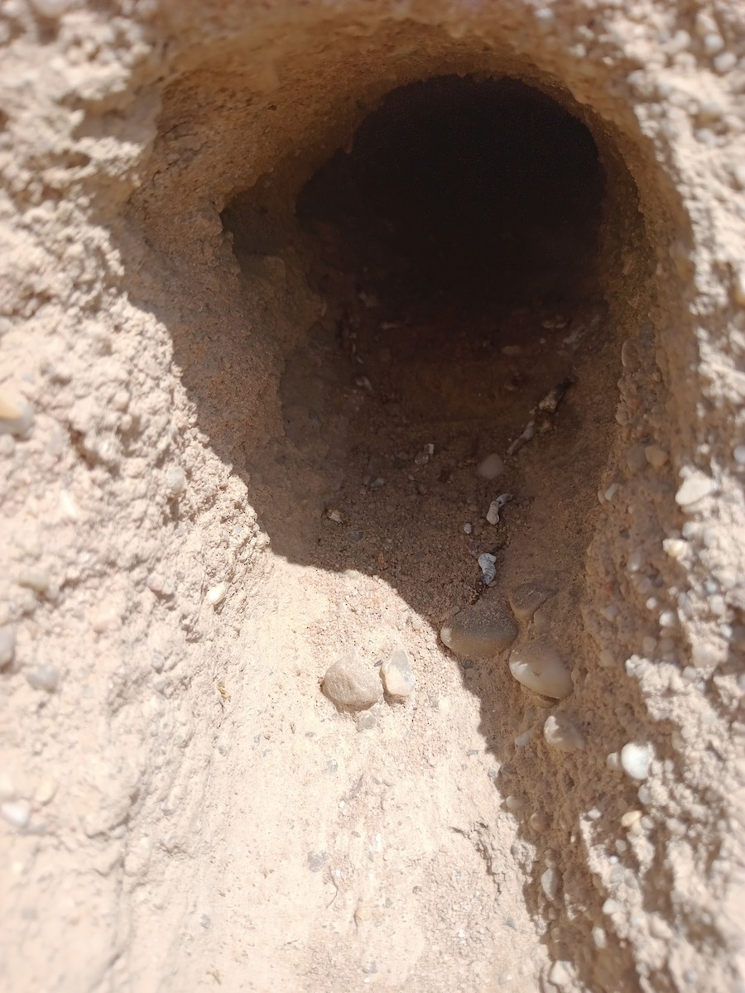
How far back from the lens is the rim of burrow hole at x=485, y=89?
About 25.5 centimetres from the camera.
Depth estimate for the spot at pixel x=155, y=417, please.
18.5 centimetres.
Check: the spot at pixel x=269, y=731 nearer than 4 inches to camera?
No
